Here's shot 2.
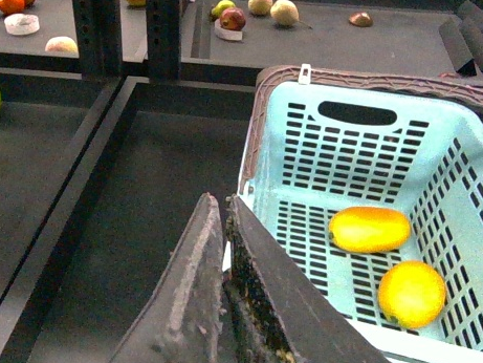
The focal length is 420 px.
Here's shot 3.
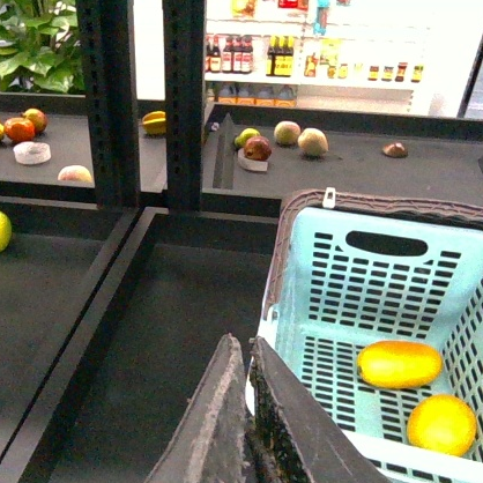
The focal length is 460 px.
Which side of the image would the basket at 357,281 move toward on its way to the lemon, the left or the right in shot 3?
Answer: Right
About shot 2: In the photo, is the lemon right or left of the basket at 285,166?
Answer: Right
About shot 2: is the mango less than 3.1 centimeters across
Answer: Nope
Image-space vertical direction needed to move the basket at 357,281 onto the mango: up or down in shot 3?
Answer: Down
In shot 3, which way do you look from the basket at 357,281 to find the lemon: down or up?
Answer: Down
